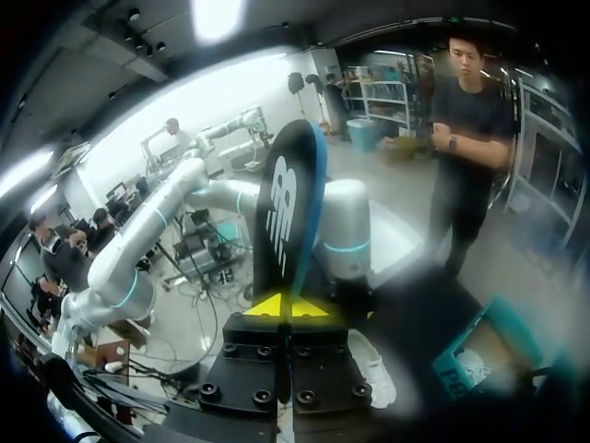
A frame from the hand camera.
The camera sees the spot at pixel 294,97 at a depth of 155.8 inches.
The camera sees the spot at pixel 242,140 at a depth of 164.8 inches.
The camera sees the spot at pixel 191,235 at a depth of 75.5 inches.
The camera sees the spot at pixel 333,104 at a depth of 165.9 inches.
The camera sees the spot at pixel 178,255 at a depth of 74.8 inches.
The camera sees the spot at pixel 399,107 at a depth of 104.0 inches.
